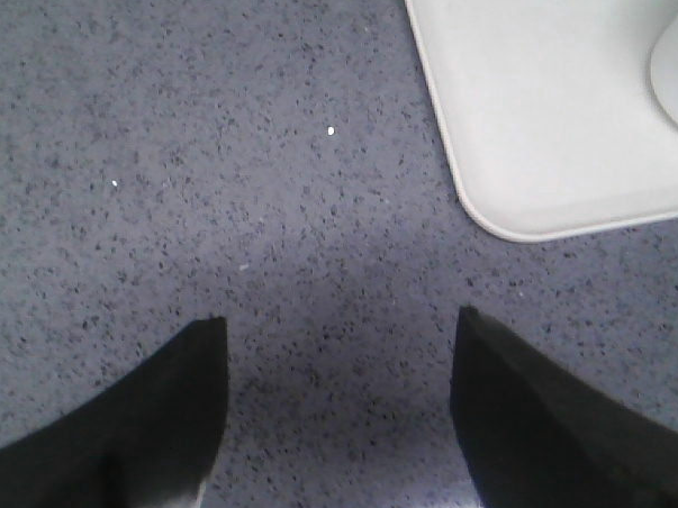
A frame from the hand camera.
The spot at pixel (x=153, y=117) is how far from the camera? About 11.4 in from the camera.
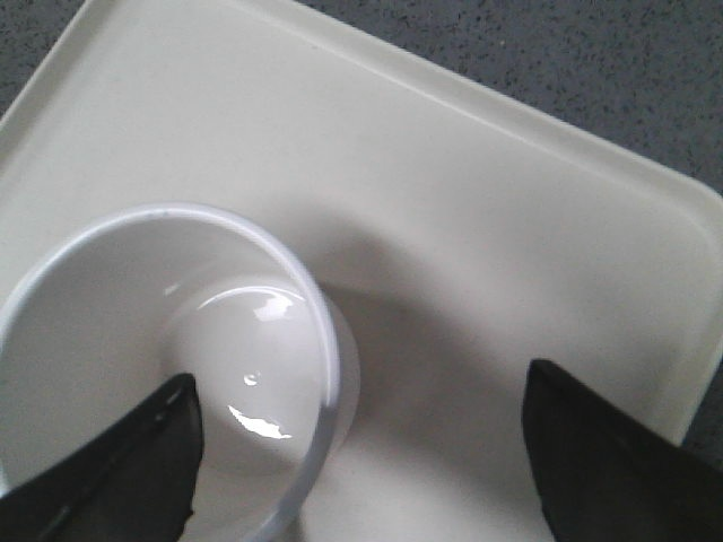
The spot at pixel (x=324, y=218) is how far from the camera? About 9.3 in from the camera.
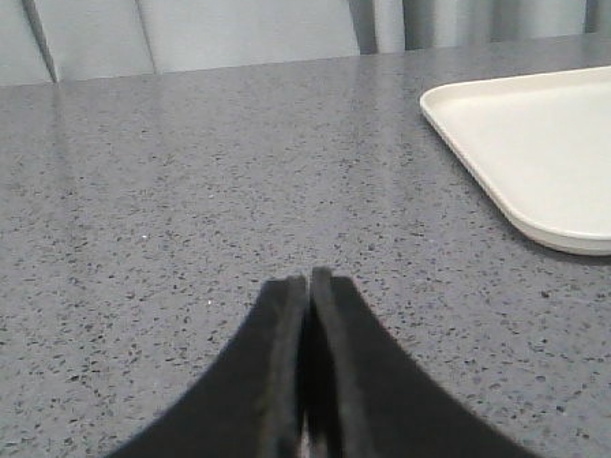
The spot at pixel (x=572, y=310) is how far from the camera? About 9.9 in from the camera.
